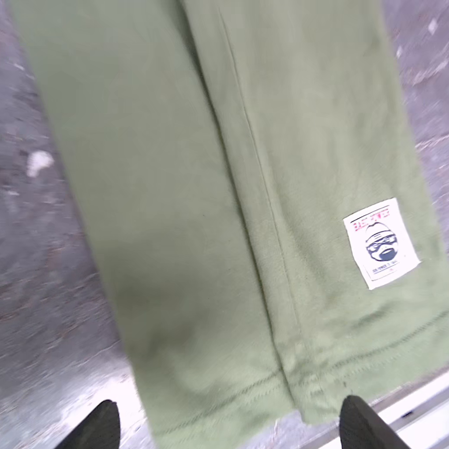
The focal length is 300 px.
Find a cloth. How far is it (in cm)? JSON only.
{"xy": [226, 113], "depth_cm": 16.4}
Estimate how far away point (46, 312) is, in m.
0.149
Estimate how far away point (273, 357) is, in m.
0.174
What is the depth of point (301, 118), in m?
0.175
